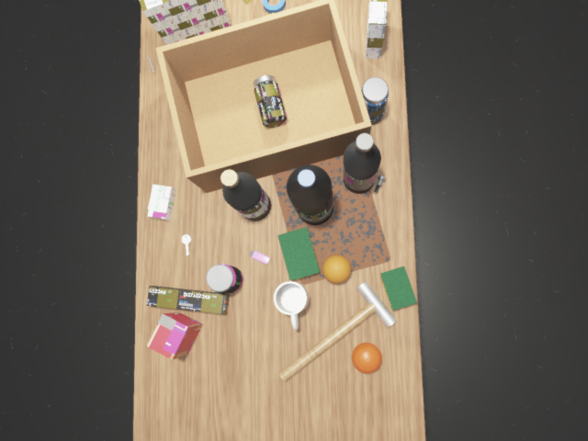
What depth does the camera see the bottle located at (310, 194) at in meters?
0.97

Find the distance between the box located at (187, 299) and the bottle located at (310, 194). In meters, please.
0.43

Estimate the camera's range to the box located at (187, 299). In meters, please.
1.21

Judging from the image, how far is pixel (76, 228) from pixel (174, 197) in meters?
0.99

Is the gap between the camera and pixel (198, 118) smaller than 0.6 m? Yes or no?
No.

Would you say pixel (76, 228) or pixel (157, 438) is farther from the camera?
pixel (76, 228)

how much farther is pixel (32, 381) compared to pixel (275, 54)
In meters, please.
0.72

